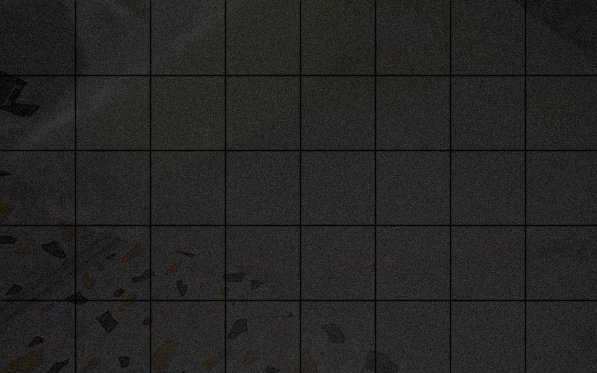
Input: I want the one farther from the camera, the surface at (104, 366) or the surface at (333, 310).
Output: Farther: the surface at (104, 366)
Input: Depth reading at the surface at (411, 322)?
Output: I'd say 0.51 metres.
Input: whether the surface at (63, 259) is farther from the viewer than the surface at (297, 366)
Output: yes
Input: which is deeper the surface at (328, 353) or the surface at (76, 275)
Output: The farther one is the surface at (76, 275).
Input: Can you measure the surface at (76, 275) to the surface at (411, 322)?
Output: 0.74 metres or so.
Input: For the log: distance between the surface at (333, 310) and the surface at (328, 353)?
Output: Best guess: 0.08 metres.
